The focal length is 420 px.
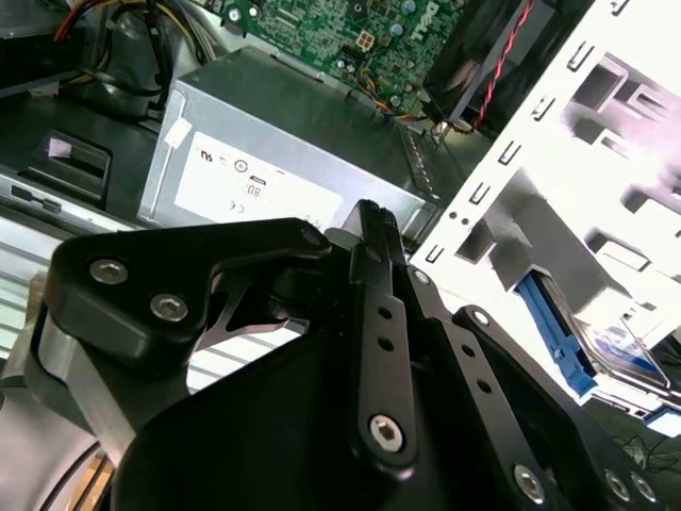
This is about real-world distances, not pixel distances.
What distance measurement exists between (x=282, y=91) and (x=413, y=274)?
0.177 meters

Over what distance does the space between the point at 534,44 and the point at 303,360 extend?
0.166 meters

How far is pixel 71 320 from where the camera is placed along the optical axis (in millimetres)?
71

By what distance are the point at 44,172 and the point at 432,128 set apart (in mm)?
255

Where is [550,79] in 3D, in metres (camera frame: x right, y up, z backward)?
(0.085, 0.070, -0.167)

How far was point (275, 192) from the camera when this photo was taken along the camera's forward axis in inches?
8.43

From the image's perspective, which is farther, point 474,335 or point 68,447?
point 68,447

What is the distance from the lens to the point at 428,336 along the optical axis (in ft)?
0.323

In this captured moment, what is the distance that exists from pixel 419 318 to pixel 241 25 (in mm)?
280

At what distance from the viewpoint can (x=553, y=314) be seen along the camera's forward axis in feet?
1.087

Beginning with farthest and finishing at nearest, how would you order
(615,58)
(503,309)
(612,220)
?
(503,309), (612,220), (615,58)

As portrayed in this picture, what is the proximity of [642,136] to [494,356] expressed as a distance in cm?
33.9

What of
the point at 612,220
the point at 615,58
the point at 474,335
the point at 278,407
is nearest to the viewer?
the point at 278,407

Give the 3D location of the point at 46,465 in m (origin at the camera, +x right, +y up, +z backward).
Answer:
(-0.257, -0.186, -0.365)

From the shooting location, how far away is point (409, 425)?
0.066 m

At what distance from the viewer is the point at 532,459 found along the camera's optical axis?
69mm

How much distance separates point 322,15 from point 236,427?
0.300 metres

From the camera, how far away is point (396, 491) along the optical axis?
0.061m

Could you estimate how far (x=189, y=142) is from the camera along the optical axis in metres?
0.201

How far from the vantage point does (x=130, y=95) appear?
13.11 inches

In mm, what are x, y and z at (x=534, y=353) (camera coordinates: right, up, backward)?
(225, -116, -482)

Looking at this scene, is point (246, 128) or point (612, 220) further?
point (612, 220)

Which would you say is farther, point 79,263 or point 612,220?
point 612,220
